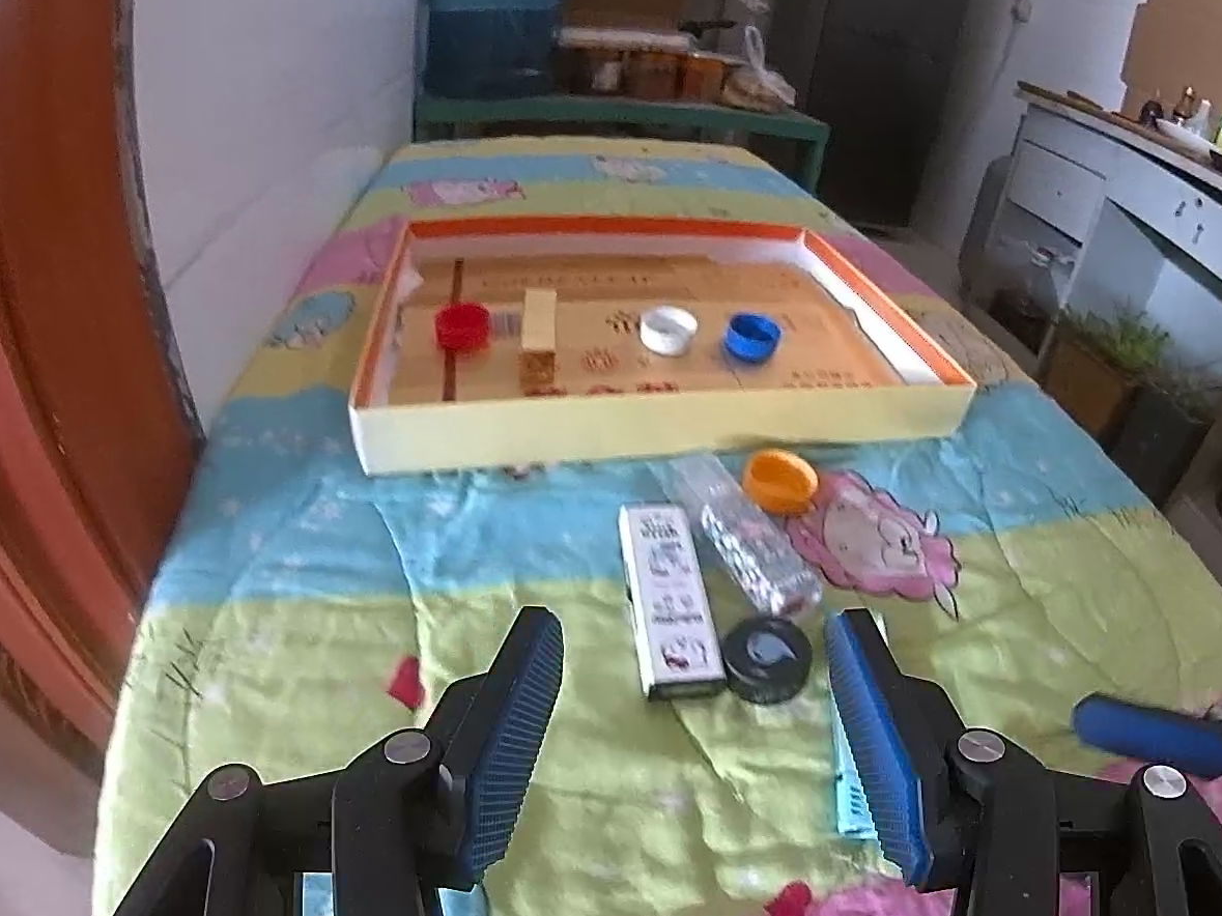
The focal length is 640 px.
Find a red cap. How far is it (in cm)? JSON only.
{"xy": [460, 327], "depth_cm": 32.1}
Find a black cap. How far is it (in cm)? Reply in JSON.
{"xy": [767, 659], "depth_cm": 19.5}
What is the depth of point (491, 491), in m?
0.25
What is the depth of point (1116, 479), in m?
0.33
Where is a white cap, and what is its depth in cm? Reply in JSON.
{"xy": [668, 330], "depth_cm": 34.4}
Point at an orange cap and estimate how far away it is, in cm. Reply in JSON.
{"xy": [779, 480], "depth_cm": 27.4}
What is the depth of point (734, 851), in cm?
15.5
